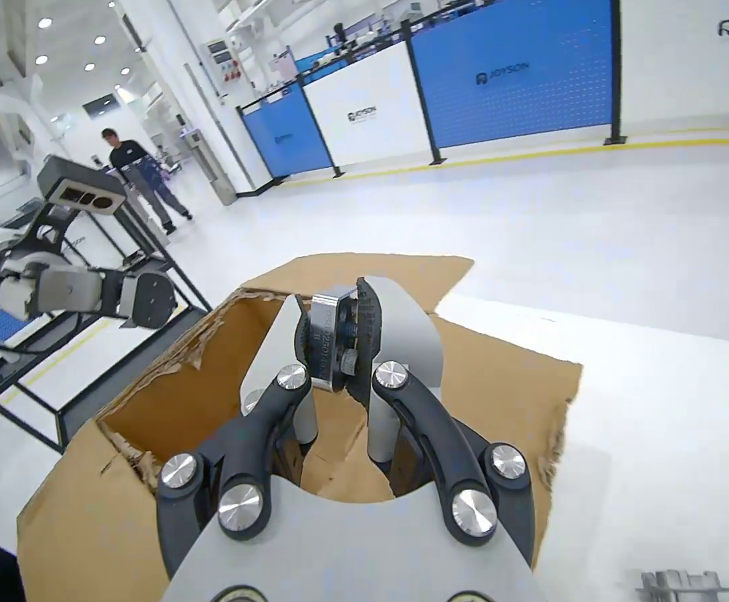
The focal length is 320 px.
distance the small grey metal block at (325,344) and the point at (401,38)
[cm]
About 335.4 cm.

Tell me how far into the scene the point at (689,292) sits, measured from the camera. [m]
About 1.086 m.

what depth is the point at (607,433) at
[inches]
About 11.7 in.

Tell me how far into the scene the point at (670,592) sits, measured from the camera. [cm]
About 17.4 cm.

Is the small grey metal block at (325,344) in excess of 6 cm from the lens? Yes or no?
Yes.

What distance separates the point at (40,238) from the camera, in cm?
About 29.9 cm.

